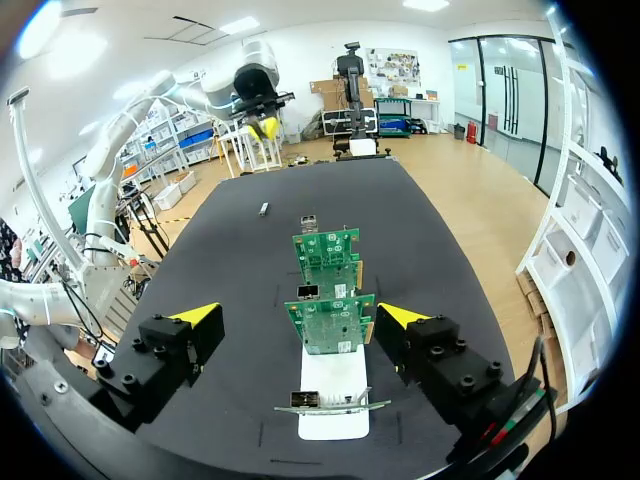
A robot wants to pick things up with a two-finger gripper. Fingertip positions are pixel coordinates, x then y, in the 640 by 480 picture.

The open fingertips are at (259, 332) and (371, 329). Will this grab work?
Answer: No

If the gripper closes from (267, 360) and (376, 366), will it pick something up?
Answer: No

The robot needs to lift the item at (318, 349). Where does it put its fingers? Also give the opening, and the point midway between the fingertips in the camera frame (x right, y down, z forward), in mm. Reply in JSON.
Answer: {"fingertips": [[278, 314], [386, 311]], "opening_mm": 88, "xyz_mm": [20, 65, 158]}

